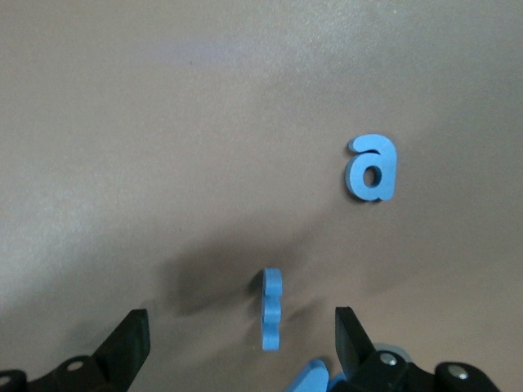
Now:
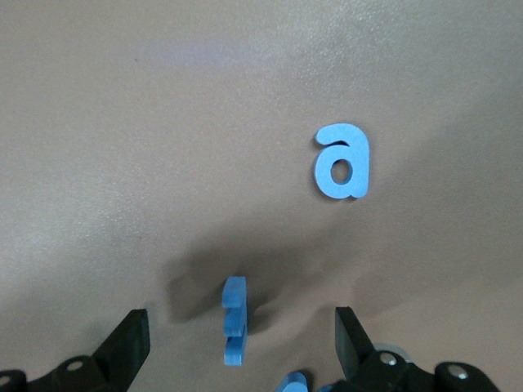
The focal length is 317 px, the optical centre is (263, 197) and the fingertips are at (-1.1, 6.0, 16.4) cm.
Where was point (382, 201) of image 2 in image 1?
[404, 203]
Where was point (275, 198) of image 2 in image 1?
[306, 199]
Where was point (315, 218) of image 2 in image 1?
[343, 217]
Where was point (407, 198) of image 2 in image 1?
[424, 202]
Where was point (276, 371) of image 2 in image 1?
[298, 359]
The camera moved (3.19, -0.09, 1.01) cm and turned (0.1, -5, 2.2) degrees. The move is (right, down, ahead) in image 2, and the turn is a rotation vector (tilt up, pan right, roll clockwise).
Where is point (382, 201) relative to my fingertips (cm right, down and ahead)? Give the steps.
Same point in image 1: (404, 203)
Lens distortion: small
Corrected for the turn = (404, 203) rotated by (-0.1, 5, -2.2) degrees = (439, 198)
Disparity in x = 439 − 382 = 57 px
Pixels from centre = 439 − 263 = 176 px
Depth = (focal length × move right − pixels from centre × move ahead) ÷ disparity = (317 × 3.19 − 176 × 1.01) ÷ 57 = (1011.23 − 177.76) ÷ 57 = 833.47 ÷ 57 = 14.6 cm
Right of the camera = (x − centre x) × depth ÷ focal length = (382 − 263) × 14.6 ÷ 317 = 5.5 cm
Down from the camera = (y − centre y) × depth ÷ focal length = (201 − 197) × 14.6 ÷ 317 = 0.2 cm
Offset = (right, down, depth) − fingertips = (5.5, 0.2, 14.6) − (-1.1, 6.0, 16.4) = (6.6, -5.8, -1.8) cm
Between the fingers? no
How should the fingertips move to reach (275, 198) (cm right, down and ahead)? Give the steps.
Same point in image 1: (306, 199)
Lens distortion: small
Corrected for the turn = (306, 199) rotated by (-0.1, 5, -2.2) degrees = (335, 197)
Disparity in x = 335 − 275 = 60 px
Pixels from centre = 335 − 263 = 72 px
Depth = (focal length × move right − pixels from centre × move ahead) ÷ disparity = (317 × 3.19 − 72 × 1.01) ÷ 60 = (1011.23 − 72.72) ÷ 60 = 938.51 ÷ 60 = 15.6 cm
Right of the camera = (x − centre x) × depth ÷ focal length = (275 − 263) × 15.6 ÷ 317 = 0.6 cm
Down from the camera = (y − centre y) × depth ÷ focal length = (198 − 197) × 15.6 ÷ 317 = 0.0 cm
Offset = (right, down, depth) − fingertips = (0.6, 0.0, 15.6) − (-1.1, 6.0, 16.4) = (1.7, -6.0, -0.8) cm
Between the fingers? no
